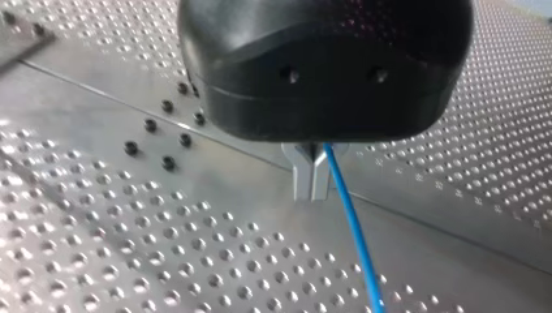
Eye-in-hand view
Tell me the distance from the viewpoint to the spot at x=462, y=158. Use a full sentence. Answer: The camera is separated from the spot at x=462, y=158 by 41.9 centimetres.
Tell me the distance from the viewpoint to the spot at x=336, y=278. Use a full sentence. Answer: The camera is separated from the spot at x=336, y=278 by 28.3 centimetres.
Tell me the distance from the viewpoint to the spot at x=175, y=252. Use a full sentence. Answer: The camera is separated from the spot at x=175, y=252 by 26.4 centimetres.
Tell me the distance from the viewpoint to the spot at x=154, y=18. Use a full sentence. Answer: The camera is separated from the spot at x=154, y=18 by 44.1 centimetres.
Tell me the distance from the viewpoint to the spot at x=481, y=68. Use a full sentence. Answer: The camera is separated from the spot at x=481, y=68 by 57.5 centimetres.
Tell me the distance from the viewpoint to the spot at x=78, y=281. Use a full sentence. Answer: The camera is separated from the spot at x=78, y=281 by 23.3 centimetres.
